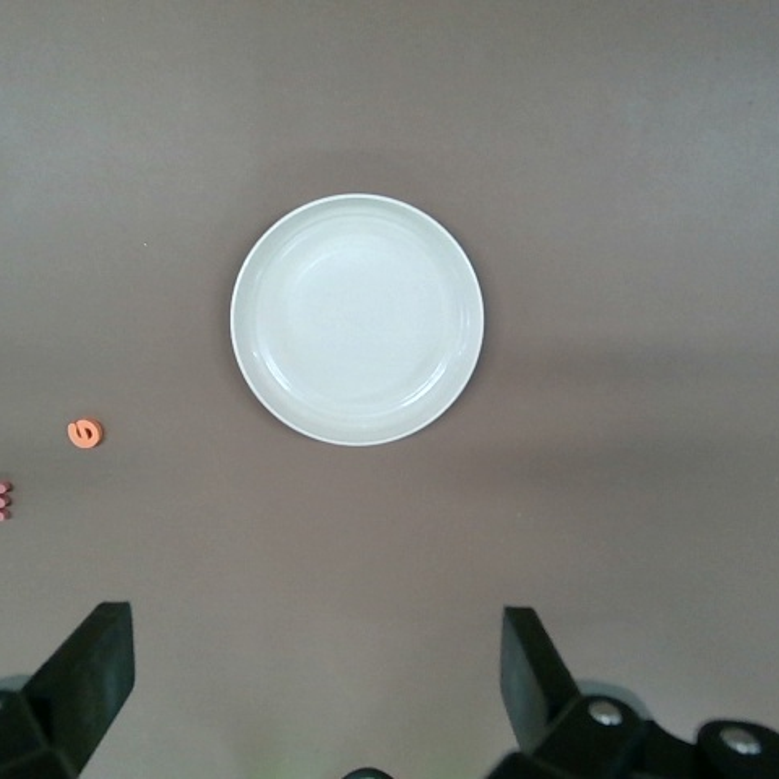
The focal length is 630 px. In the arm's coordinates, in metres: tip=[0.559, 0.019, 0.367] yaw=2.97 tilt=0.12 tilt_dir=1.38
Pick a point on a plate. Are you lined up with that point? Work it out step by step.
Plate: at (357, 301)
Where the gripper would land: (347, 361)
Gap right in the image ≈ 0.010 m
Gap up in the image ≈ 0.049 m
Image right, in the arm's axes = (cos(yaw), sin(yaw)) = (cos(2.97), sin(2.97)) = (-0.985, 0.171)
Image up, in the arm's axes = (-sin(yaw), cos(yaw)) = (-0.171, -0.985)
Move = gap right × image right + gap up × image up = 0.010 × (-0.985, 0.171) + 0.049 × (-0.171, -0.985) = (-0.018, -0.047) m
Target = tip + move = (0.559, 0.019) + (-0.018, -0.047) = (0.541, -0.028) m
Length of the move = √((-0.018)² + (-0.047)²) = 0.050 m
Lined up (within 0.02 m)? 0.050 ≥ 0.02, so no
